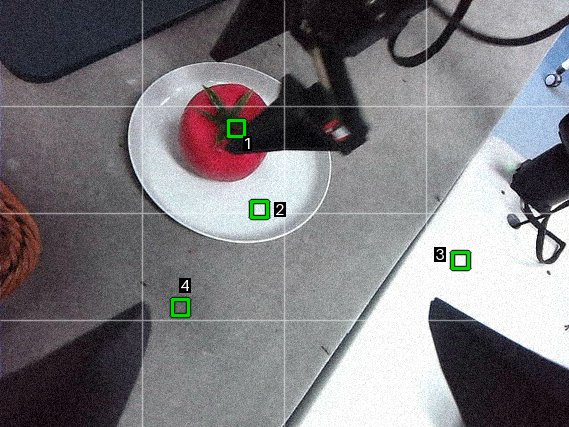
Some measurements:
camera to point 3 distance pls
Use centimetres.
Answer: 43.7 centimeters
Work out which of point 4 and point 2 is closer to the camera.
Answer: point 4
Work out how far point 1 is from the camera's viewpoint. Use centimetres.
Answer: 33.5 centimeters
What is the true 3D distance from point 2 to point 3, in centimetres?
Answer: 22.8 centimeters
